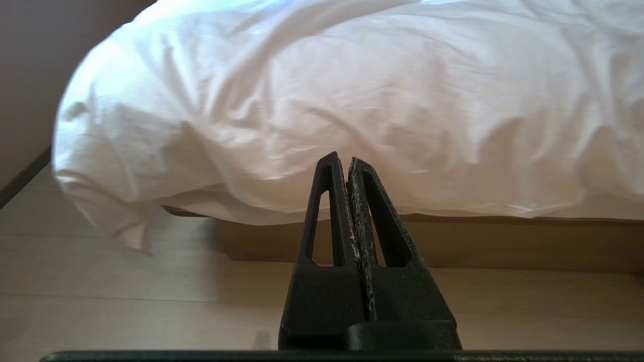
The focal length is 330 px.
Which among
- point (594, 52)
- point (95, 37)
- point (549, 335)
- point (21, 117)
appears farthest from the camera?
point (95, 37)

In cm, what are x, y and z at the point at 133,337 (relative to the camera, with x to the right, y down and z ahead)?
(-47.3, 38.4, 81.4)

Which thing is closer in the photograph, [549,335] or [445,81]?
[445,81]

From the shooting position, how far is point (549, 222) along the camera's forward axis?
73.9 cm

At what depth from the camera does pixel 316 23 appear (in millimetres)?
582

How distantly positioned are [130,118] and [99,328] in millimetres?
621

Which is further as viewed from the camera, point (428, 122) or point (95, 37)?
point (95, 37)

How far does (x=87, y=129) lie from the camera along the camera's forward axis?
1.799 ft

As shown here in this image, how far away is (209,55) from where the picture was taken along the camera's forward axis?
0.53 metres

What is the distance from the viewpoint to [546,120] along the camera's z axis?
0.46 m

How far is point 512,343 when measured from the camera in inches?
30.60

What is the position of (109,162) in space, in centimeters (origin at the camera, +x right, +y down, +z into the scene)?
(-36.9, -3.6, 56.7)

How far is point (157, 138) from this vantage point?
1.676ft

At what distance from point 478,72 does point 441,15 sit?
152 mm

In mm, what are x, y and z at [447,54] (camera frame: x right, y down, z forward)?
(190, -198, 501)

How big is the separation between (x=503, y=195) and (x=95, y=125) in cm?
67.5

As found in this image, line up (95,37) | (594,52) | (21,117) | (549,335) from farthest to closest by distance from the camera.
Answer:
1. (95,37)
2. (21,117)
3. (549,335)
4. (594,52)

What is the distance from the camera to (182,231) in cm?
102.9

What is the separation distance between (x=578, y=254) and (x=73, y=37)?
2.02m

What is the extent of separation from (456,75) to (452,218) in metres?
0.37

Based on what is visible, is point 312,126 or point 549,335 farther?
point 549,335

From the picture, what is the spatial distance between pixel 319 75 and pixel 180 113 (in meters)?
0.21

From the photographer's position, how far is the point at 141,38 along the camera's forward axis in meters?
0.57
